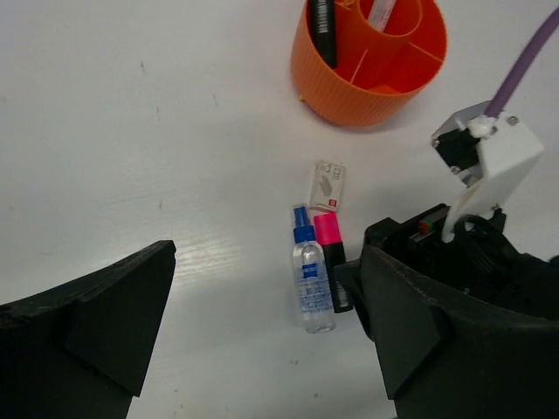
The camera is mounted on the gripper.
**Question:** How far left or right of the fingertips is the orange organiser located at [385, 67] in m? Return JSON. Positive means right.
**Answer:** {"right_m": 0.114}

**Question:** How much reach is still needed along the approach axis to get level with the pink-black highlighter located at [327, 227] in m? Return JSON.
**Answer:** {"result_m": 0.139}

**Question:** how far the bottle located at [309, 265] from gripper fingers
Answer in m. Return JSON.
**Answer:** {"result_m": 0.199}

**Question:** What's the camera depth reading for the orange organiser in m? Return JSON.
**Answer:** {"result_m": 0.354}

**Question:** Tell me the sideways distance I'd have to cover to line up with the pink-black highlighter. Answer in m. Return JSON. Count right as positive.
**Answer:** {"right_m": 0.056}

